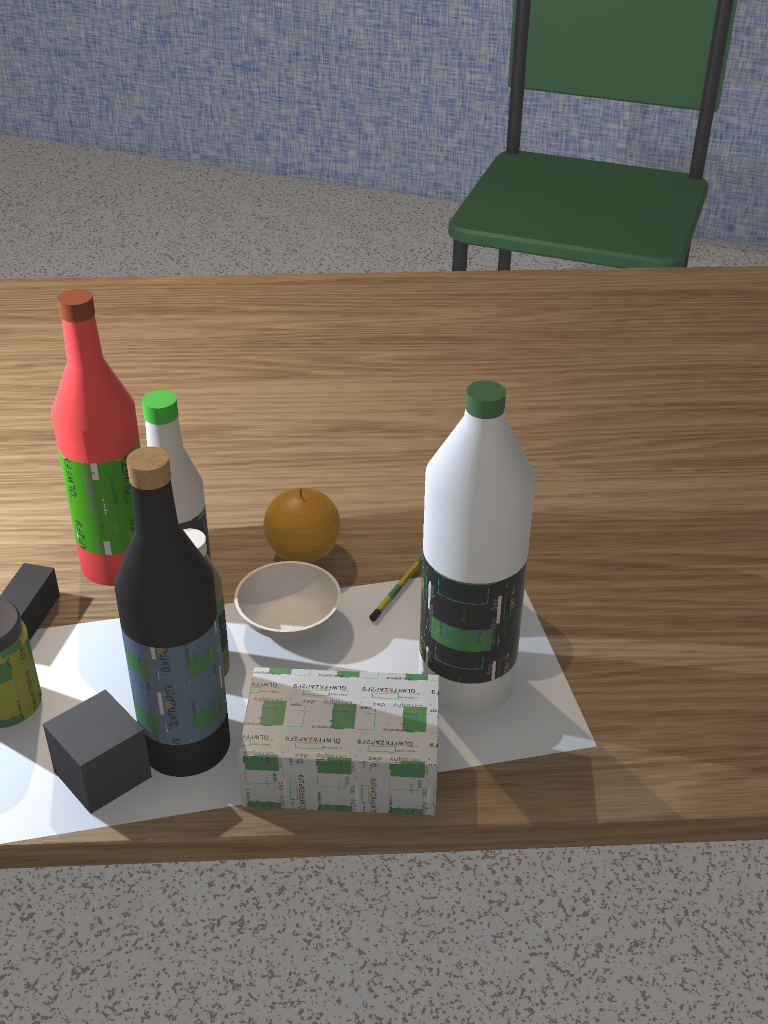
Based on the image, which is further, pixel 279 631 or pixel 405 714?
pixel 279 631

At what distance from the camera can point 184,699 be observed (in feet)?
3.198

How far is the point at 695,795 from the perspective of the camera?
3.341ft

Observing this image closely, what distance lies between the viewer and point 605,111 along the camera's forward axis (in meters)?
3.192

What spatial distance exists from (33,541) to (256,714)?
401 millimetres

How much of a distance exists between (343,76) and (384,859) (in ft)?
7.774

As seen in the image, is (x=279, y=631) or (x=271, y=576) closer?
(x=279, y=631)

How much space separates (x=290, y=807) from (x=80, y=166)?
10.055ft

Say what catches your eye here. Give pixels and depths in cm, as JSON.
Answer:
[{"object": "box", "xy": [340, 741], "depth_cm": 98.0}, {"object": "pencil", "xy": [396, 589], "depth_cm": 120.9}]

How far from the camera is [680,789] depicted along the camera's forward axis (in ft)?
3.357

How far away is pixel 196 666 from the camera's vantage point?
961 mm

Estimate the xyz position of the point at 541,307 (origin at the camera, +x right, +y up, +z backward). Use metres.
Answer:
(0.217, 0.281, -1.684)

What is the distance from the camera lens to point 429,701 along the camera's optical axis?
101.5 centimetres

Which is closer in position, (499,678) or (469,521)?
(469,521)

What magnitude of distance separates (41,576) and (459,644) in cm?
42.0

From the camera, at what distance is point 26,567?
118.6cm

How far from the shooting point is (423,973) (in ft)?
5.173

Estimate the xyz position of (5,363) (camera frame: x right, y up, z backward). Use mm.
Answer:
(-481, 189, -1557)
